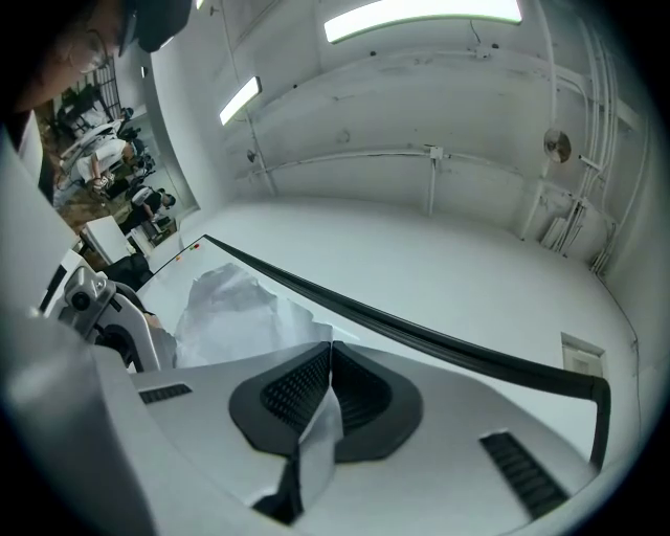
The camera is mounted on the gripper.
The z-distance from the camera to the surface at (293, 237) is 1.240 m.
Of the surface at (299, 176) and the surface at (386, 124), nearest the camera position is the surface at (386, 124).
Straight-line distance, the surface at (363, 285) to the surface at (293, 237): 0.755 m.
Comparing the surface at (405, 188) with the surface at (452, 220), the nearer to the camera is the surface at (452, 220).
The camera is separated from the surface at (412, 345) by 0.111 m.
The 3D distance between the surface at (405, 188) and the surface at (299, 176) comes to 1.317 m.
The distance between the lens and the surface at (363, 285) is 0.751 m.
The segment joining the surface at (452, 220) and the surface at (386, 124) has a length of 1.032 m.
